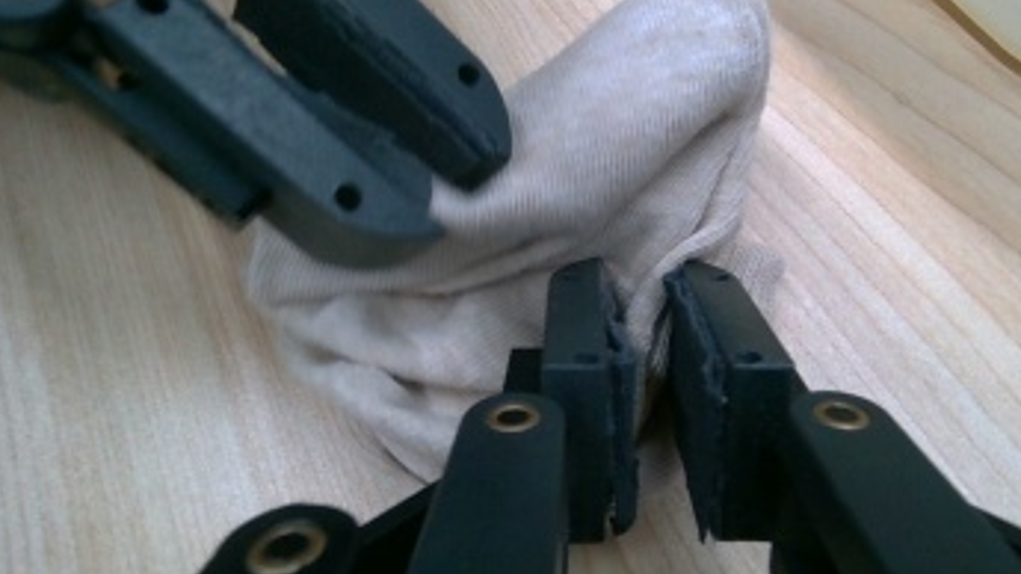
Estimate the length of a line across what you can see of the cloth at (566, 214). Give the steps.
Real span ~ 9.0 cm
Edges: (303, 378), (766, 91)
Apparent span = sqrt((766 - 303)**2 + (378 - 91)**2) = 545 px
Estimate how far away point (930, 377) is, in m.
0.12
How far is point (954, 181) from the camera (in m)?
0.14
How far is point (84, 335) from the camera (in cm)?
11.8
